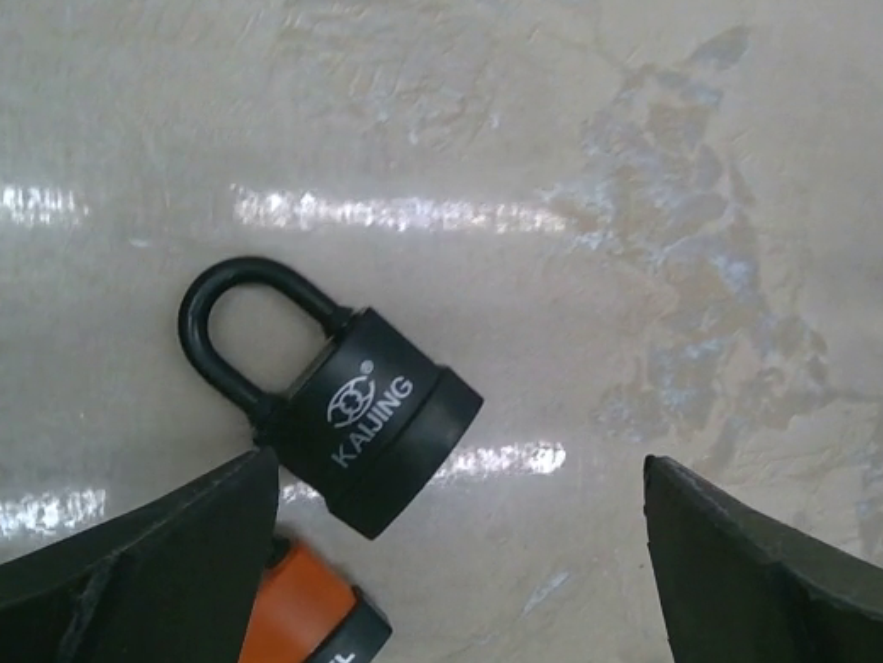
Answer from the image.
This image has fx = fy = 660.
> Suppose the image is rotated 180 degrees. Which of the orange padlock near (316, 633) or the black padlock near (372, 417) would end up nearer the bottom edge?
the black padlock
> Which of left or right would make the claim 'the orange padlock near (316, 633) isn't on the gripper's ___' a lie, judging by the camera view?
left
